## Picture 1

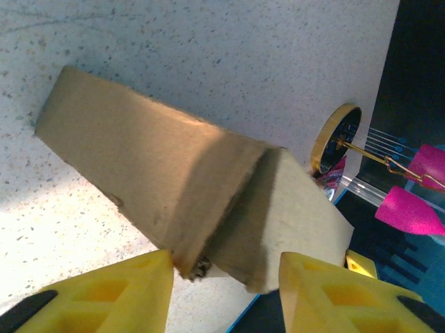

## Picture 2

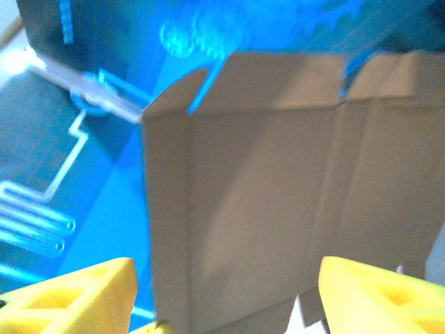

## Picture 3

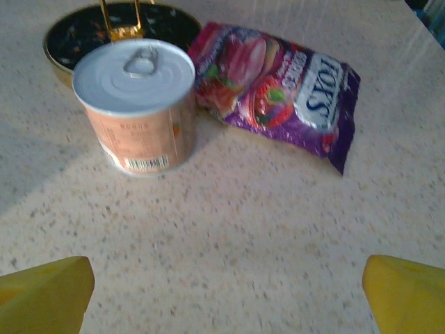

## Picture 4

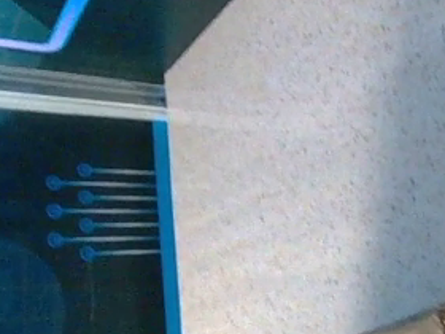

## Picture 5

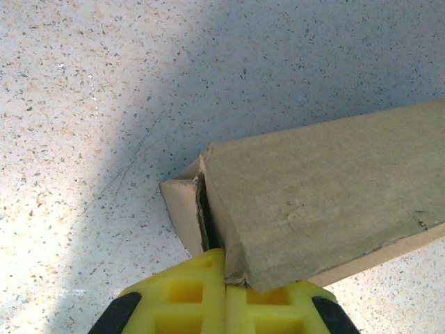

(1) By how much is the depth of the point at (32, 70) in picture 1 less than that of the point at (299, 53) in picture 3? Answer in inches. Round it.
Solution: 3 in.
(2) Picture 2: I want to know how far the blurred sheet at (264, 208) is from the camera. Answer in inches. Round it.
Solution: 10 in.
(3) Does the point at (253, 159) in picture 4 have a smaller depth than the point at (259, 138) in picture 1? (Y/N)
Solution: N.
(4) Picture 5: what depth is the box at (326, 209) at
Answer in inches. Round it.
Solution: 4 in.
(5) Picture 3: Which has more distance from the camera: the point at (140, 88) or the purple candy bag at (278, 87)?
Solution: The purple candy bag at (278, 87).
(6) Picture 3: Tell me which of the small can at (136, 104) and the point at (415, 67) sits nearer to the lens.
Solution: The small can at (136, 104).
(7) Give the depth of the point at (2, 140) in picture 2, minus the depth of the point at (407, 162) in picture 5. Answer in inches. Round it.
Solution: 22 in.
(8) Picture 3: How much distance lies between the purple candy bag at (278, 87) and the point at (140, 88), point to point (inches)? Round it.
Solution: 4 in.
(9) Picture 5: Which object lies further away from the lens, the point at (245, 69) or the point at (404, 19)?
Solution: The point at (404, 19).
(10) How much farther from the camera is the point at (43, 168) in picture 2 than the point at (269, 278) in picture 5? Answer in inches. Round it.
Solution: 24 in.
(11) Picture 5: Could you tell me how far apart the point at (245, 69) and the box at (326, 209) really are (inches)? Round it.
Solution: 8 in.
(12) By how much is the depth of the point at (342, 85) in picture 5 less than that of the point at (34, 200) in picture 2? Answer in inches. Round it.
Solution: 15 in.
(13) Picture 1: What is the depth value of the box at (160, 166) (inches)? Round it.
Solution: 4 in.
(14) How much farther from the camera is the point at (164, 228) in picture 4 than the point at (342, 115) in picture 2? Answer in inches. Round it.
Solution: 24 in.
